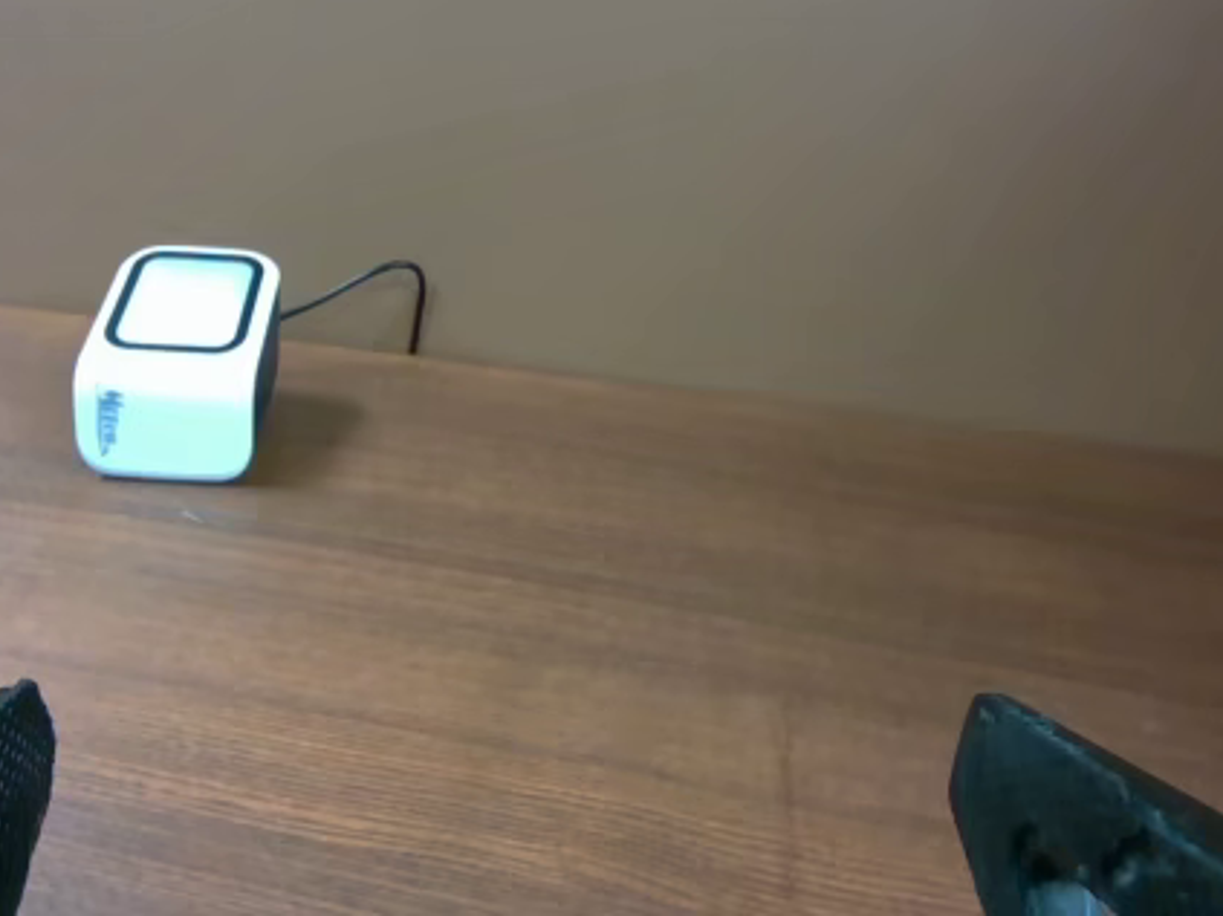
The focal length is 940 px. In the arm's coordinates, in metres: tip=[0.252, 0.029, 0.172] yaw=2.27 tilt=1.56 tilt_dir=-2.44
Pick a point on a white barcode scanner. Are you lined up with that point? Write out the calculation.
White barcode scanner: pixel (180, 353)
Going straight down, the gripper lands: below the picture
Offset right in the picture ≈ -0.156 m
Offset up in the picture ≈ 0.361 m
Picture right, in the arm's axes = (cos(yaw), sin(yaw)) = (cos(2.27), sin(2.27)) = (-0.644, 0.765)
Picture up, in the arm's axes = (-sin(yaw), cos(yaw)) = (-0.765, -0.644)
Move = offset right × picture right + offset up × picture up = -0.156 × (-0.644, 0.765) + 0.361 × (-0.765, -0.644) = (-0.176, -0.352) m
Goal = tip + move = (0.252, 0.029) + (-0.176, -0.352) = (0.076, -0.323) m
Distance to move = √((-0.176)² + (-0.352)²) = 0.394 m
Lined up (within 0.02 m)? 0.394 ≥ 0.02, so no
